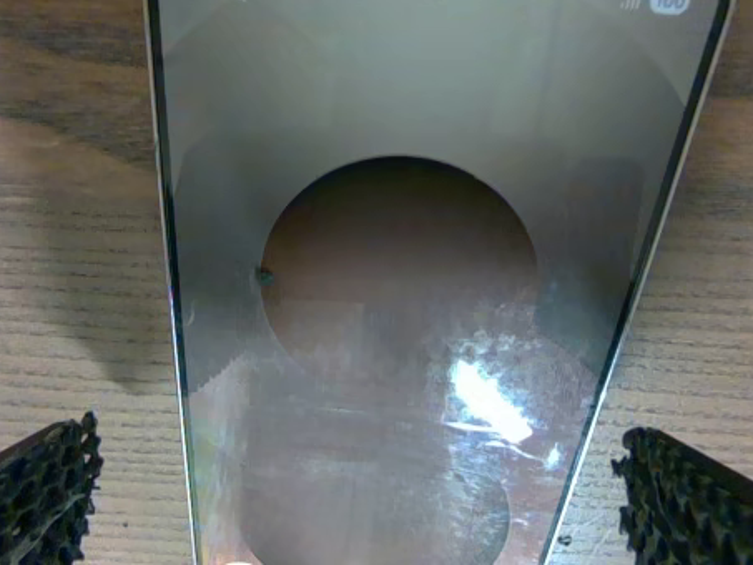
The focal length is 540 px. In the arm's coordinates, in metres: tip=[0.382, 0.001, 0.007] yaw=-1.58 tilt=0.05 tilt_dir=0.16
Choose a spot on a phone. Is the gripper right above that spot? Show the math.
Phone: at (424, 122)
Spot straight below the gripper: (367, 410)
Offset right in the image ≈ 0.008 m
Offset up in the image ≈ 0.056 m
Image right, in the arm's axes = (cos(yaw), sin(yaw)) = (cos(-1.58), sin(-1.58)) = (-0.009, -1.000)
Image up, in the arm's axes = (-sin(yaw), cos(yaw)) = (1.000, -0.009)
Move = offset right × image right + offset up × image up = 0.008 × (-0.009, -1.000) + 0.056 × (1.000, -0.009) = (0.056, -0.009) m
New position = tip + move = (0.382, 0.001) + (0.056, -0.009) = (0.438, -0.008) m
Length of the move = √(0.056² + (-0.009)²) = 0.057 m
Lined up (within 0.02 m)? 0.057 ≥ 0.02, so no
